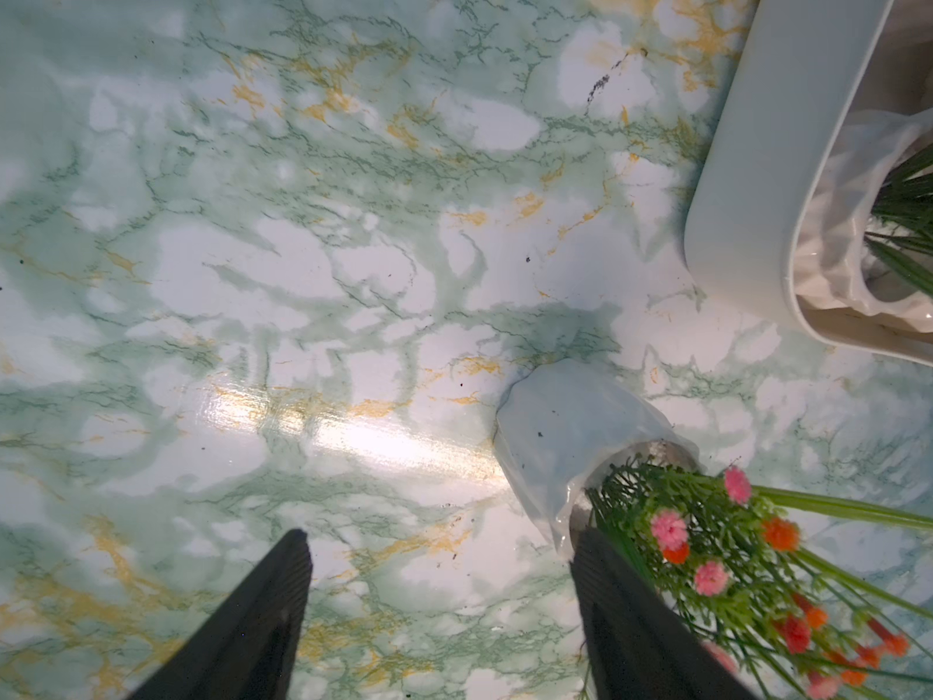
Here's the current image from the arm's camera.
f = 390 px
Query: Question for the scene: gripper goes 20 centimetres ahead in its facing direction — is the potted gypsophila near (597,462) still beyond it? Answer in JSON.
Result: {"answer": false}
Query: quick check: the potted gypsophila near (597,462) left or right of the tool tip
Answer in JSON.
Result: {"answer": "right"}
